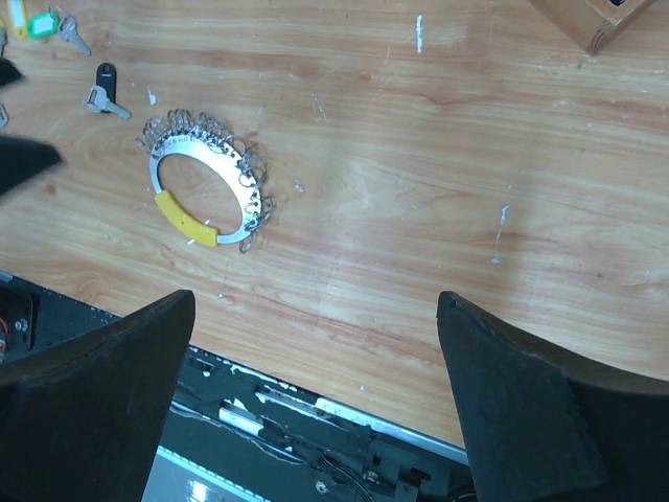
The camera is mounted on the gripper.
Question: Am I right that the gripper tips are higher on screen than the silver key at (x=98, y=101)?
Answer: No.

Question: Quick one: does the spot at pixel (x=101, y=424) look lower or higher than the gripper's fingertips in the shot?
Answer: In the shot, the spot at pixel (x=101, y=424) appears lower than the gripper's fingertips.

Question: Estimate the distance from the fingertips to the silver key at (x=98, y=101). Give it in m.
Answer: Distance is 0.381 m.

